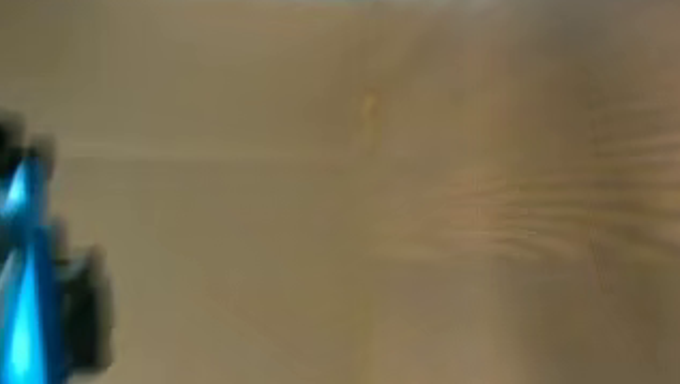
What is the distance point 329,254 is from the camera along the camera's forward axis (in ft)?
3.04

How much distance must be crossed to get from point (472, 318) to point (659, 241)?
24.7 centimetres

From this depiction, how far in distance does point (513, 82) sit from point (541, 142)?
0.07m

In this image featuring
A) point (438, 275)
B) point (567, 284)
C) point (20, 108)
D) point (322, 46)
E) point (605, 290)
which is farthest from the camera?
point (322, 46)

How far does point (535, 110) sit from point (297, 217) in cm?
45.2

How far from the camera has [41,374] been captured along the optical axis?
228 millimetres

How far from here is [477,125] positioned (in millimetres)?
622

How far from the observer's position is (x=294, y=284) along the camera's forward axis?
0.92m

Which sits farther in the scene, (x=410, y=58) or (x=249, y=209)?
(x=249, y=209)

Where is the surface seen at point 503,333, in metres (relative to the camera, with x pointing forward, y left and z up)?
(0.557, -0.131, -0.114)

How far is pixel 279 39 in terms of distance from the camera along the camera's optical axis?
37.13 inches

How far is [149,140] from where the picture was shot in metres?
0.89

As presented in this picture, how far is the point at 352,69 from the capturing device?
958mm

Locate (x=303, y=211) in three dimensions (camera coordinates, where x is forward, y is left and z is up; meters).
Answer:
(0.924, 0.049, -0.027)

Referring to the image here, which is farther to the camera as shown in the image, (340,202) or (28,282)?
(340,202)

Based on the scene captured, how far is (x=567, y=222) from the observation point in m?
0.48

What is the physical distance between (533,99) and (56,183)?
1.982 feet

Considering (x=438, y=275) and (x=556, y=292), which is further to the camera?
(x=438, y=275)

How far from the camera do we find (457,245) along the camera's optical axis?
0.65 meters

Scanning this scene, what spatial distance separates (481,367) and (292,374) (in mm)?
381

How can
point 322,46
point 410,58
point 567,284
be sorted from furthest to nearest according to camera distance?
1. point 322,46
2. point 410,58
3. point 567,284

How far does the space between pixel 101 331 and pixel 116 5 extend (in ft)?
2.21

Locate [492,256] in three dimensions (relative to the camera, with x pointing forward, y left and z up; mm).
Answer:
(581, -126, -54)
